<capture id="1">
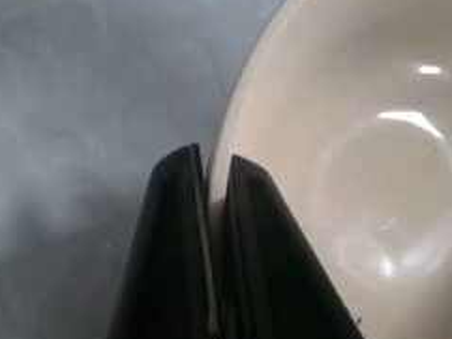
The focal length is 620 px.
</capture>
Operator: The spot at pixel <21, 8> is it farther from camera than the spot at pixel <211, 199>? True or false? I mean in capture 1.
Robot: True.
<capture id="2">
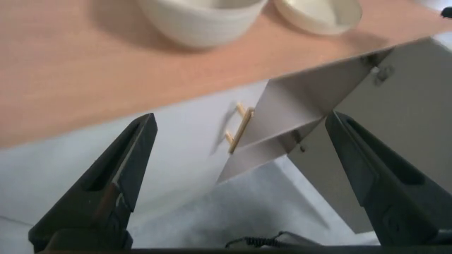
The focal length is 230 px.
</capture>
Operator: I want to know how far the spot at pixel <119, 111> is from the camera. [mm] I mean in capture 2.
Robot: 168 millimetres.
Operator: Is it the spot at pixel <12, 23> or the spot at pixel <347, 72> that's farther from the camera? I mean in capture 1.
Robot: The spot at pixel <12, 23>.
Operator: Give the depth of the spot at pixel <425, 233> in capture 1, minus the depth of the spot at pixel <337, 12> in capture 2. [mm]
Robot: -168 millimetres.
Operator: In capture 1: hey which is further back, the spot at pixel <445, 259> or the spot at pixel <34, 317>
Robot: The spot at pixel <34, 317>.
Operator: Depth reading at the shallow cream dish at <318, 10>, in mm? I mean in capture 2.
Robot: 328 millimetres.
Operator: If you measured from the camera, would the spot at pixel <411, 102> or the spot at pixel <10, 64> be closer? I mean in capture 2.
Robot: The spot at pixel <10, 64>.
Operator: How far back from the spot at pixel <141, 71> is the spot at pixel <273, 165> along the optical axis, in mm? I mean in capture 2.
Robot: 880 millimetres.
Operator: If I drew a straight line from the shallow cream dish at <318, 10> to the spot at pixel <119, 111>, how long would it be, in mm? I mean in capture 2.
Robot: 311 millimetres.
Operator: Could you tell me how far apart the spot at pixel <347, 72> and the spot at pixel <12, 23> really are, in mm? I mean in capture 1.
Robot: 569 millimetres.
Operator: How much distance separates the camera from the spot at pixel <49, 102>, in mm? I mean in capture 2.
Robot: 154 millimetres.
